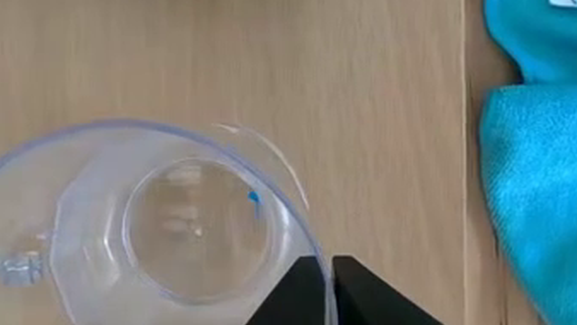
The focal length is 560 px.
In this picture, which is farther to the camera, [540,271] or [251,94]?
[540,271]

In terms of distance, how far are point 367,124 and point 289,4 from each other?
0.152 ft

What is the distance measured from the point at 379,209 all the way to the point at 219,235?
5.5 centimetres

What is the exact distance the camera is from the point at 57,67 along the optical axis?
0.602ft

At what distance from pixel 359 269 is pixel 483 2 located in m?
0.261

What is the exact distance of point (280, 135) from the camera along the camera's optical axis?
18.5cm

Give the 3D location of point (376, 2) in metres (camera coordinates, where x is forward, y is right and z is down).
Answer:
(0.180, 0.028, -0.051)

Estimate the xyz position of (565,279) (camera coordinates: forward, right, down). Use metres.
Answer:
(0.318, 0.160, 0.068)

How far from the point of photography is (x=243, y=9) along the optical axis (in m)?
0.181

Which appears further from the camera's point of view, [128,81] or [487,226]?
[487,226]

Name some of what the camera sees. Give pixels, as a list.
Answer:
- clear glass cup (132, 247)

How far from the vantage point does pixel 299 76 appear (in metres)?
0.183

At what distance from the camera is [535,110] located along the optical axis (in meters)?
0.296

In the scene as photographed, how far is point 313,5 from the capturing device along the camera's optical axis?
18.0 centimetres

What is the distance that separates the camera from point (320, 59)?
0.598 feet

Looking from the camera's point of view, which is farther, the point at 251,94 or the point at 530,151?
the point at 530,151

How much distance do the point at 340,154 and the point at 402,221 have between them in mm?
31

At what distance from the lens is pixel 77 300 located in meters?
0.139
